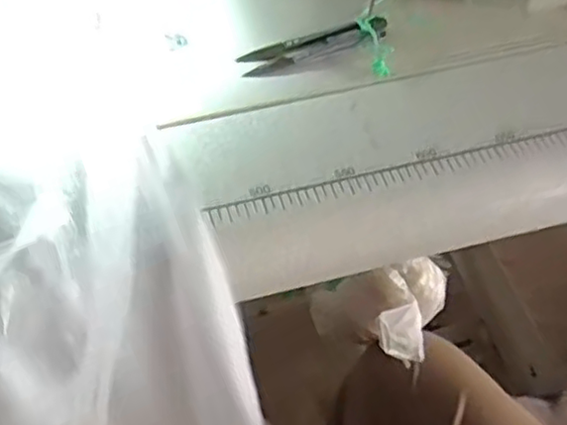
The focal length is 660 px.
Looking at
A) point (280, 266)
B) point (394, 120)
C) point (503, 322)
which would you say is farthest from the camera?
point (503, 322)

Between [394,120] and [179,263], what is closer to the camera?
[179,263]

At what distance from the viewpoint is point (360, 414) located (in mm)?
580

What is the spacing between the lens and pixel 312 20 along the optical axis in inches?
18.04

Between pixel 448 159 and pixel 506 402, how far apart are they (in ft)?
0.77

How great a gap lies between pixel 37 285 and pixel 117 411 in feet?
0.24

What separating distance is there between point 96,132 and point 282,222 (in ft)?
0.40

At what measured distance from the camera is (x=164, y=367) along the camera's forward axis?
1.092ft

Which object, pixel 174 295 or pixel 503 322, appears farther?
pixel 503 322

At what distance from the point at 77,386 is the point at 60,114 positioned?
6.63 inches

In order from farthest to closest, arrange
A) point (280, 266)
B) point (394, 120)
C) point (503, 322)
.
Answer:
1. point (503, 322)
2. point (394, 120)
3. point (280, 266)

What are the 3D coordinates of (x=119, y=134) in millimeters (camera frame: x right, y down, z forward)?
(-96, -46, 384)

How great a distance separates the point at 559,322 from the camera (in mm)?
1075

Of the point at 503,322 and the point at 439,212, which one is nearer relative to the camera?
the point at 439,212

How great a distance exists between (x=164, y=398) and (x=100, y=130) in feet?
0.53

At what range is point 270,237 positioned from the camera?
1.193 feet

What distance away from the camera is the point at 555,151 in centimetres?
39.6

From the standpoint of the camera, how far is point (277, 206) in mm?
370

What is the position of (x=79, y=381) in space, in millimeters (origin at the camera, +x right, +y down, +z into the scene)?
(-99, 83, 320)

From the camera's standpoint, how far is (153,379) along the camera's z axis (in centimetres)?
33.0

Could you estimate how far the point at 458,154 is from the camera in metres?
0.39

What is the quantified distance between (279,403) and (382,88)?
63.8 centimetres

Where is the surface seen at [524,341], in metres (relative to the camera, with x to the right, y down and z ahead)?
(0.344, 0.184, 0.971)
